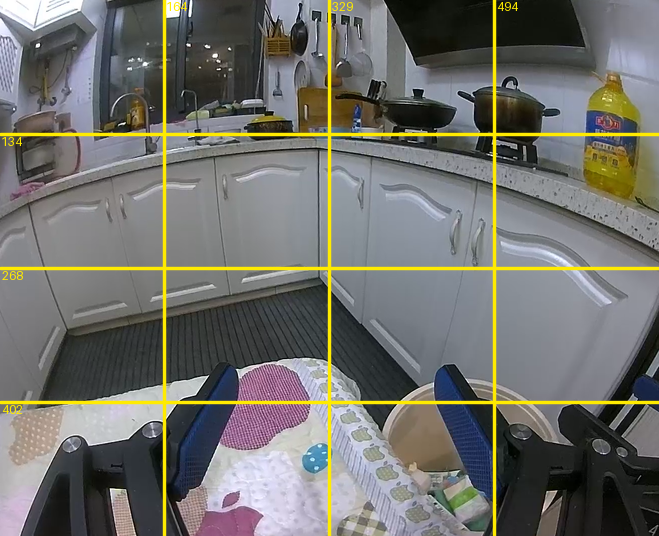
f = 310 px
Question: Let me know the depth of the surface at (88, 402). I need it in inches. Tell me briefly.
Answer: That's 11.3 in.

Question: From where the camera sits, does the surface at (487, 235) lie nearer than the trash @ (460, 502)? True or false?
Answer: False.

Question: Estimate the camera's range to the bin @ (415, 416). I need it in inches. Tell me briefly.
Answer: About 16.7 in.

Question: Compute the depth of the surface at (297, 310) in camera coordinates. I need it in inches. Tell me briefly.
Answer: 56.3 in.

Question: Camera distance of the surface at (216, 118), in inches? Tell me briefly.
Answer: Looks like 61.3 in.

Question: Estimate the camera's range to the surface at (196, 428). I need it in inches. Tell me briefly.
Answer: About 3.0 in.

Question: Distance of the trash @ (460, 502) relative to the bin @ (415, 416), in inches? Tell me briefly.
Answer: Looks like 6.9 in.

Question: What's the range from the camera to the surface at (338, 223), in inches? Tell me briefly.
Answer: Somewhere near 51.0 in.

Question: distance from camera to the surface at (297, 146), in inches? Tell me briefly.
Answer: 50.8 in.

